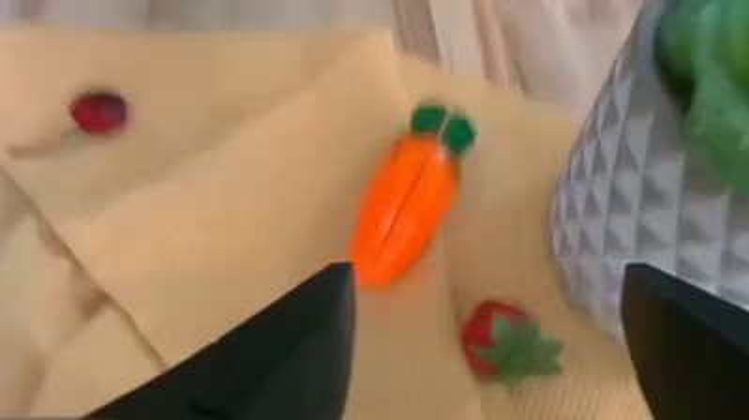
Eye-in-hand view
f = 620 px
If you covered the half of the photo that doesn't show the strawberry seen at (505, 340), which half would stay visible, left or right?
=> Right.
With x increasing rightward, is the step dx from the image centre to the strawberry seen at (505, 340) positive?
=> Yes.
